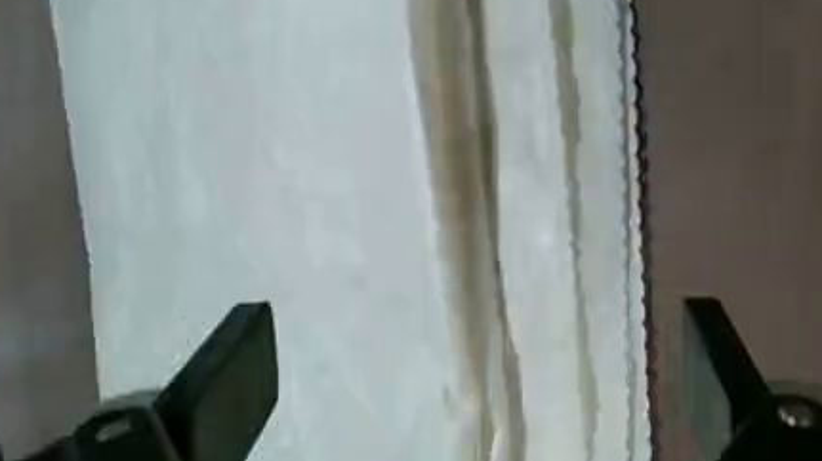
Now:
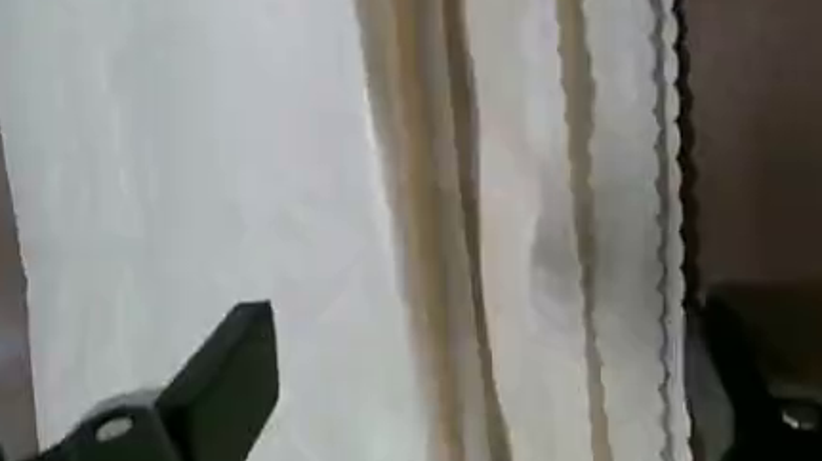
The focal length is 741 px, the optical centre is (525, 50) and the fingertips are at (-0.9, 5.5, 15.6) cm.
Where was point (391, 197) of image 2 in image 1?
[432, 179]
